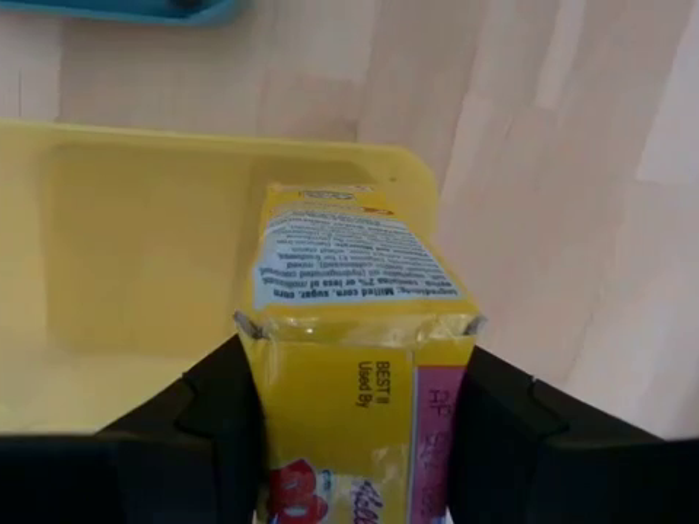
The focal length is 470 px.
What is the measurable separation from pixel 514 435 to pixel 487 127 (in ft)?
0.643

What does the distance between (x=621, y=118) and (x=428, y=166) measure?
0.095 metres

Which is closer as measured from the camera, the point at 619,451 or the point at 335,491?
the point at 619,451

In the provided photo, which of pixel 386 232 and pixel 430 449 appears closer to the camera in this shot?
pixel 430 449

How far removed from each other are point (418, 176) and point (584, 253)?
9.7 cm

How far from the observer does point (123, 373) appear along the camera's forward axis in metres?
0.243

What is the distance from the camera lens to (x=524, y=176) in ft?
0.798

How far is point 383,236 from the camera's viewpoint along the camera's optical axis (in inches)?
4.11

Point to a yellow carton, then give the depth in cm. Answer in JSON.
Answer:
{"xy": [347, 304], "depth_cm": 7.5}

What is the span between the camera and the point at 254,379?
0.248 feet

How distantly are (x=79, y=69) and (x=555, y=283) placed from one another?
258 mm

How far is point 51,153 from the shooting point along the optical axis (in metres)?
0.213

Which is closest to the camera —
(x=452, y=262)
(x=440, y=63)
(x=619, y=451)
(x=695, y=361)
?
(x=619, y=451)

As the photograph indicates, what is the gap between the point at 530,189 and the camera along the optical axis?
24.5 centimetres

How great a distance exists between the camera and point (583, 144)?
243 millimetres

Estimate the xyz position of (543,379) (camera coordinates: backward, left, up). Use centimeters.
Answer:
(-27.2, -10.6, -6.4)

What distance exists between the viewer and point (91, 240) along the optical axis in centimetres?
22.5

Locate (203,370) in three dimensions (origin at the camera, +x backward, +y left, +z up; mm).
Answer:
(-75, 24, -18)
